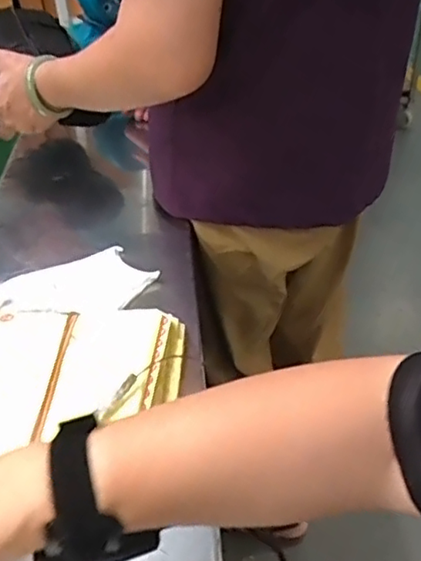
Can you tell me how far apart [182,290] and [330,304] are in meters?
0.429

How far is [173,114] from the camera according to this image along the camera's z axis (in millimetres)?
652

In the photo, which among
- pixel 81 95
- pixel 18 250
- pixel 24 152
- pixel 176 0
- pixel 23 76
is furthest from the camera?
pixel 24 152

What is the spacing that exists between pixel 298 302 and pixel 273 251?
0.845ft

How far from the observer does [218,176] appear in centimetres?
70.4

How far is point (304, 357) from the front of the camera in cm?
102.0

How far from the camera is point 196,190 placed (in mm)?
706

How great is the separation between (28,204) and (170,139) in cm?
24.3

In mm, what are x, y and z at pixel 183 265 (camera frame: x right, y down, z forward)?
(-29, -17, 655)

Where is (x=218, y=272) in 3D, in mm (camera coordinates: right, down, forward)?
(11, -11, 777)

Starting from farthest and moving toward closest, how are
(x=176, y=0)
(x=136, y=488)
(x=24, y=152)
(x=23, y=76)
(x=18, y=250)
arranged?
(x=24, y=152), (x=18, y=250), (x=23, y=76), (x=176, y=0), (x=136, y=488)

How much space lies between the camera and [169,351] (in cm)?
54.2

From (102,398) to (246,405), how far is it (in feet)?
0.673

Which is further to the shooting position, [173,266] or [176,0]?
[173,266]

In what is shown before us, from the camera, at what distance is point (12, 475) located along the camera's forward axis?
1.047ft

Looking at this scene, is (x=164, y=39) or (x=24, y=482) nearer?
(x=24, y=482)

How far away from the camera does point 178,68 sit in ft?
1.734

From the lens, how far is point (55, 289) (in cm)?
61.1

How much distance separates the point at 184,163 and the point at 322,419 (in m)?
0.433

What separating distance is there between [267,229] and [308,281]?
267mm

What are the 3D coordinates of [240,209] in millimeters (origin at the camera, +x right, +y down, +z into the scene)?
(37, -87, 727)

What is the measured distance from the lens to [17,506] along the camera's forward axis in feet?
1.020

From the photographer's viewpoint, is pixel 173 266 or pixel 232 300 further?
pixel 232 300
